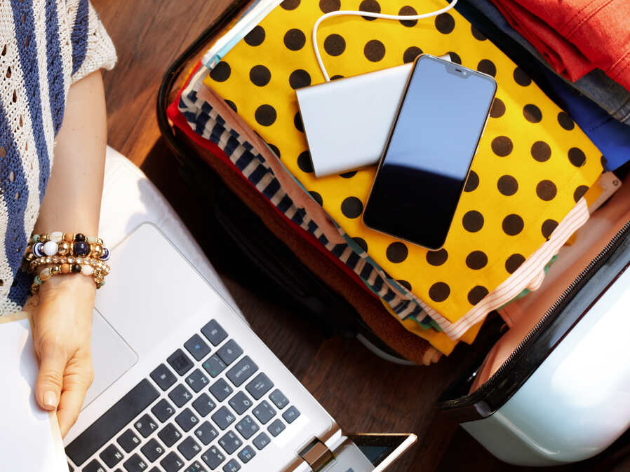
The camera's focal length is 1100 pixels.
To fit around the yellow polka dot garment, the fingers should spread 202 millimeters.
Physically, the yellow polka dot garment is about 307 millimeters in length.
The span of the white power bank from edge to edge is 79 millimeters.
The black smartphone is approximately 74 millimeters in width.
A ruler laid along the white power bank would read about 115 millimeters.
